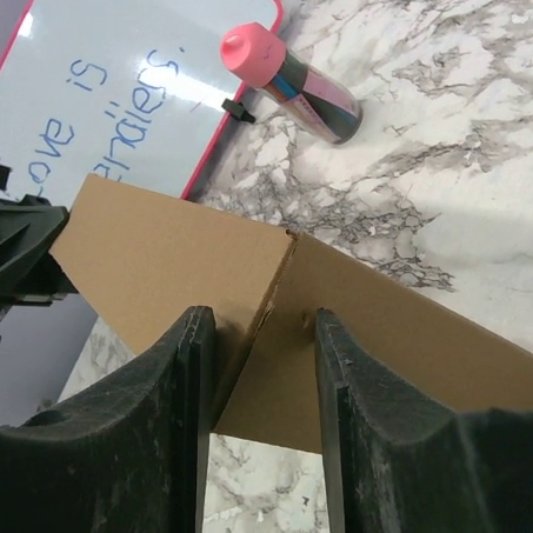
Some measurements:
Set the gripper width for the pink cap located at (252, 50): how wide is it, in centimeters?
Approx. 4.5 cm.
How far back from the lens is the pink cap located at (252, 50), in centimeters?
Approx. 37.7 cm.
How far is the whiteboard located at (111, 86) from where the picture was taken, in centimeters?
Approx. 62.5 cm.
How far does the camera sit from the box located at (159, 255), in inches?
Approx. 7.9 in.
